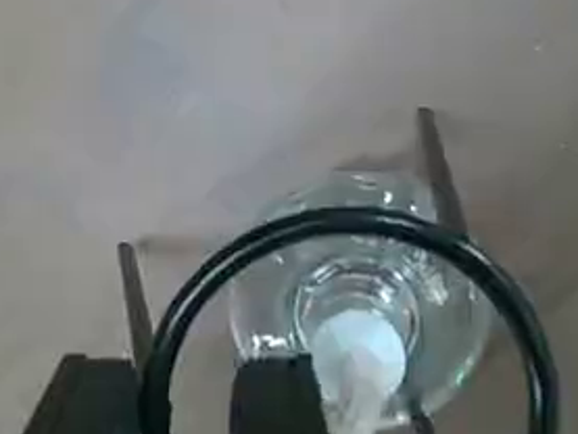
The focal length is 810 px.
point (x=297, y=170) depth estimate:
0.281m
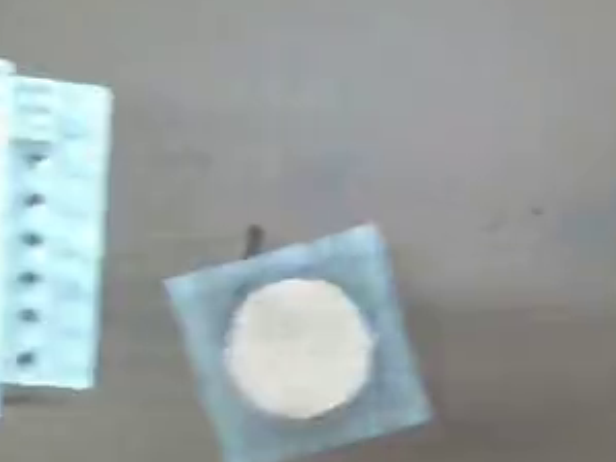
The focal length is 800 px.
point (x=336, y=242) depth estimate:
0.458m
